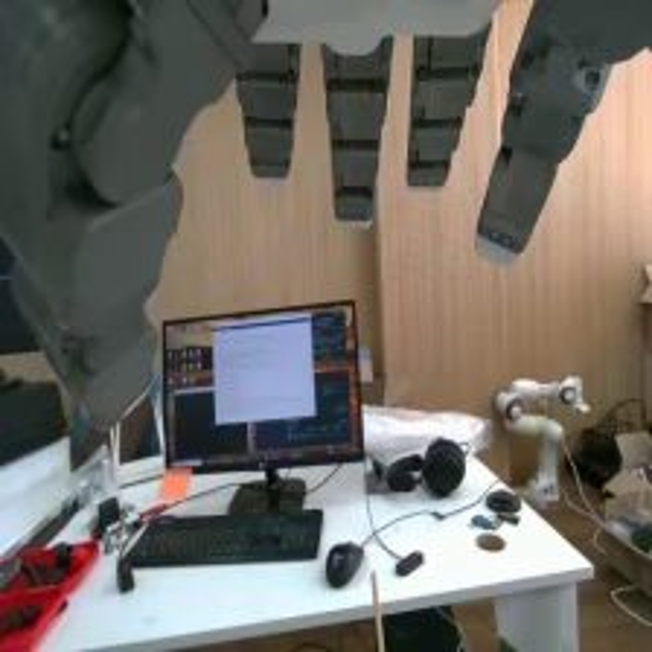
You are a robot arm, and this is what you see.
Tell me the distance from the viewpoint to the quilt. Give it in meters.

I can't see the quilt here.

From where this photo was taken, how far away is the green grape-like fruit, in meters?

I can't find the green grape-like fruit in this picture.

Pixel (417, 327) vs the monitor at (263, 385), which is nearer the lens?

The monitor at (263, 385), it seems.

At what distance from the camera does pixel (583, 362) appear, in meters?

2.71 m, roughly.

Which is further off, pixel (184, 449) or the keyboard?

That would be pixel (184, 449).

